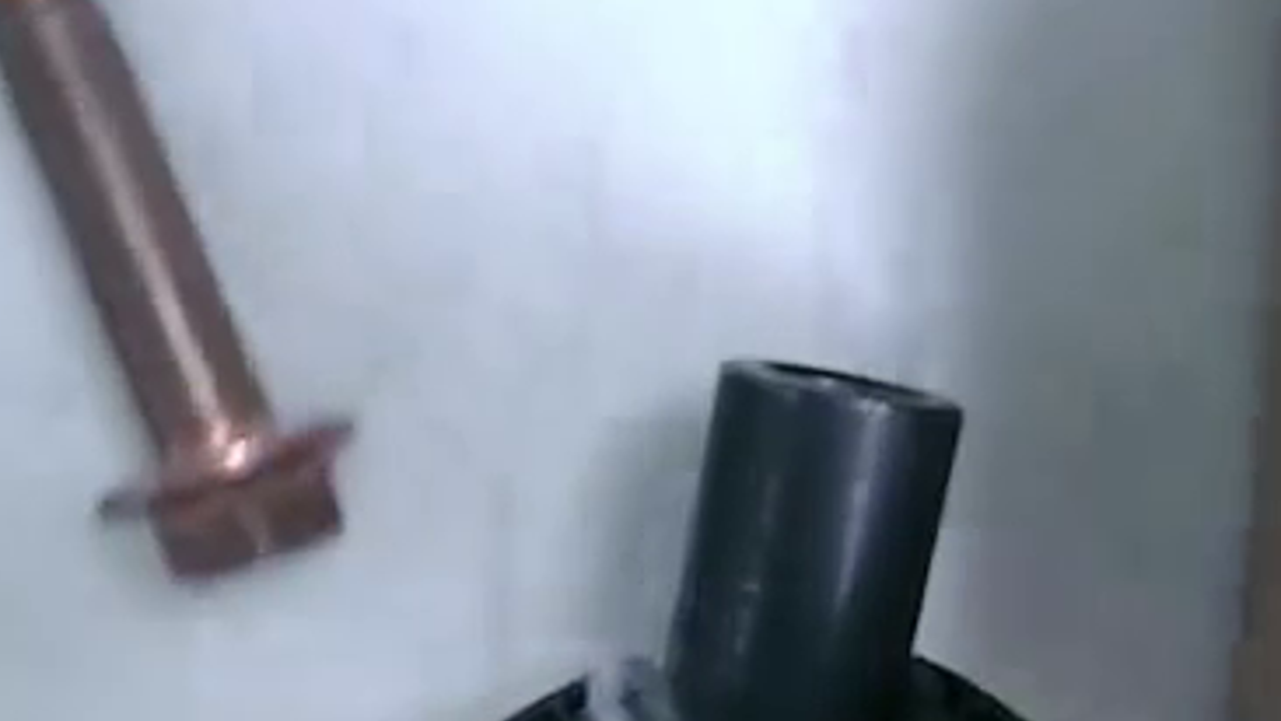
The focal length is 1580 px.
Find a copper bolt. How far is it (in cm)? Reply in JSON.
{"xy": [96, 124], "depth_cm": 12.2}
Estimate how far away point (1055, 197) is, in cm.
12.8
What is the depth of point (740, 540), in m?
0.115
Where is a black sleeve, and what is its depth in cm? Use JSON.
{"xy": [810, 586], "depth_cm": 11.4}
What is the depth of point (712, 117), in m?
0.129
